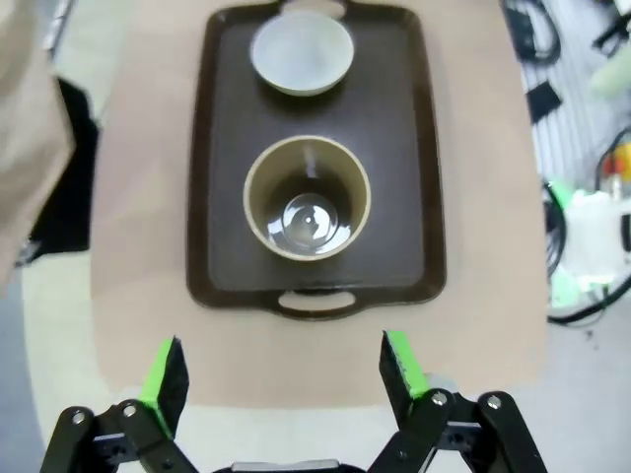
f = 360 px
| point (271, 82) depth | 35.7 centimeters. |
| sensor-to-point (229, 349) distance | 40.0 centimeters. |
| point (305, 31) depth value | 38.6 centimeters. |
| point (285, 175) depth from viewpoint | 32.2 centimeters. |
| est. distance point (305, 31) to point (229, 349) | 39.5 centimeters. |
